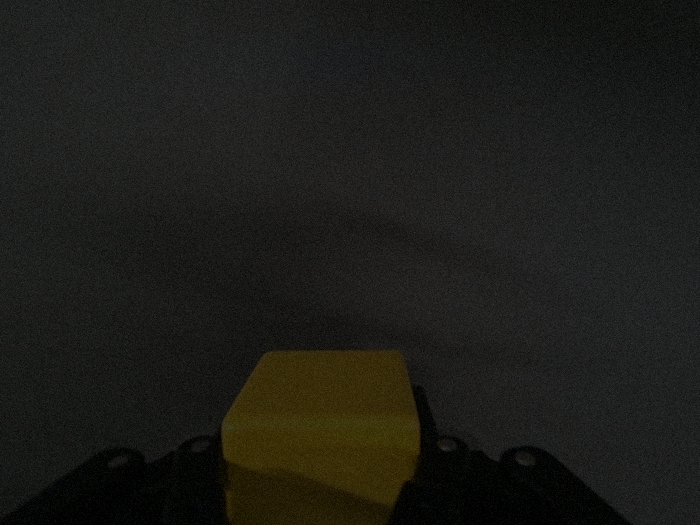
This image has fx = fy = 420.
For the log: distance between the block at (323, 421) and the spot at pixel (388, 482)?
2.4 cm
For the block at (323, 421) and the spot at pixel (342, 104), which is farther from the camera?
the spot at pixel (342, 104)
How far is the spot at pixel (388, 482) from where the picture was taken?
11.1 cm
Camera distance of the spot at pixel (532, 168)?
17.6 cm
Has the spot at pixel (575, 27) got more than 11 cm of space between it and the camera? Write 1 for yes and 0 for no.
1
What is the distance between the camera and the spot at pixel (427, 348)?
19.2 cm
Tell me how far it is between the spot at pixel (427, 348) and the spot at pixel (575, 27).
14.5 cm
